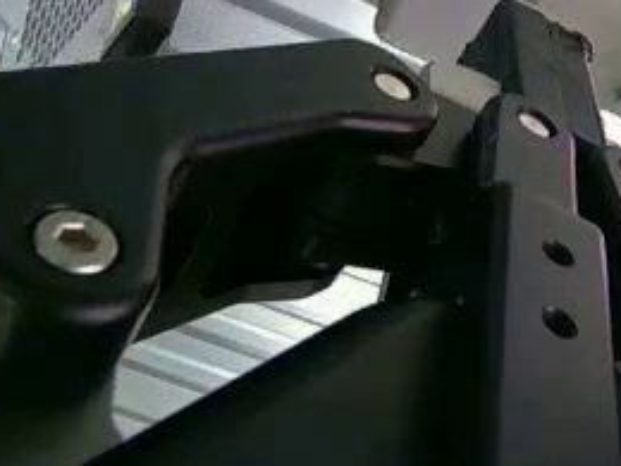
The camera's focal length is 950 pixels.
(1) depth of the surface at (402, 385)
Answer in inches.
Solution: 3.1 in.
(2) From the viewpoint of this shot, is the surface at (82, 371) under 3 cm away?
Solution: Nope.
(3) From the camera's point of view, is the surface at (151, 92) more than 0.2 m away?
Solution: Nope.
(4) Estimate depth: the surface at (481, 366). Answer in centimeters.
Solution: 7.5 cm.
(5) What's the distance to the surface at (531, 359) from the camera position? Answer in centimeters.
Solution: 7.6 cm.
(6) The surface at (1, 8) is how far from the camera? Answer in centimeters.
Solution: 22.4 cm.
